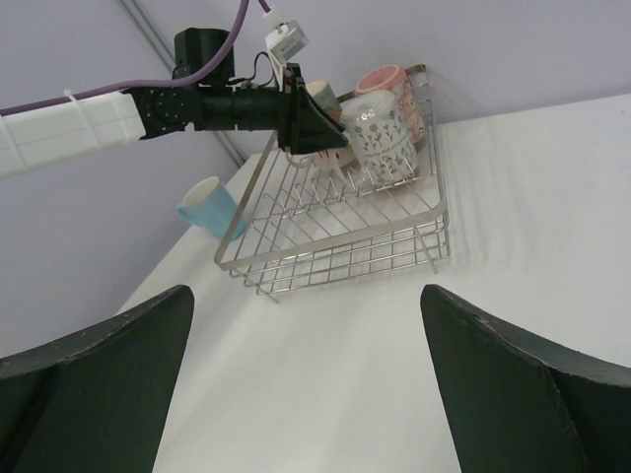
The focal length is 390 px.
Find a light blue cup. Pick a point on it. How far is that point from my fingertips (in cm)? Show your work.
Where the fingertips would meet: pixel (305, 292), depth ≈ 14.9 cm
Light blue cup: pixel (209, 207), depth ≈ 70.5 cm
Ahead = object depth - fingertip depth = 70.5 - 14.9 = 55.6 cm
Right of the fingertips ≈ -19.0 cm
Down from the fingertips ≈ -7.9 cm
Distance = √(ahead² + right² + down²) = √(55.6² + (-19.0)² + (-7.9)²) = 59.3 cm
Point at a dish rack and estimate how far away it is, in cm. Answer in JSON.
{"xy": [353, 238], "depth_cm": 42.4}
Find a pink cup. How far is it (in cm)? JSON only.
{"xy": [388, 78], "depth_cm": 60.5}
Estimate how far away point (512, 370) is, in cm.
8.2
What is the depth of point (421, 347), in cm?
41.2
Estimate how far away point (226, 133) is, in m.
1.028
